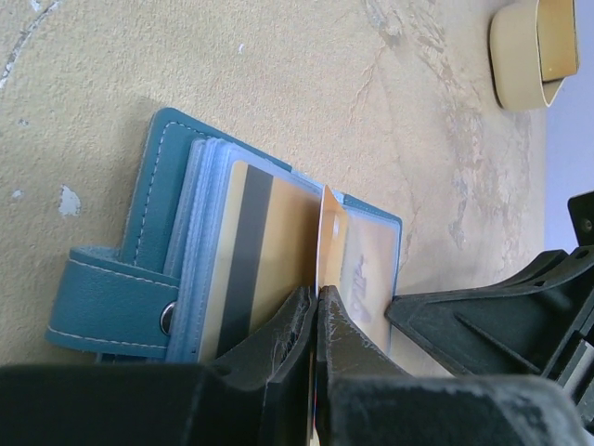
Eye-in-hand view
From the camera, how far is the spot at [547, 255]? A rough figure will do. Answer in a sentence.
The spot at [547, 255] sits about 23 cm away.
From the camera, how far is the spot at [35, 176]? A rough figure will do. Answer in a sentence.
The spot at [35, 176] sits about 10 cm away.
From the camera, how far is the spot at [74, 177]? A rough figure will do. Answer in a sentence.
The spot at [74, 177] sits about 11 cm away.
From the camera, how far is the spot at [307, 210]? A rough figure will do. Answer in a sentence.
The spot at [307, 210] sits about 15 cm away.
From the camera, how far is the spot at [267, 163]? A rough figure will do. Answer in a sentence.
The spot at [267, 163] sits about 14 cm away.
From the camera, how far is the spot at [584, 82]? A rough figure will do. Answer in a sentence.
The spot at [584, 82] sits about 56 cm away.
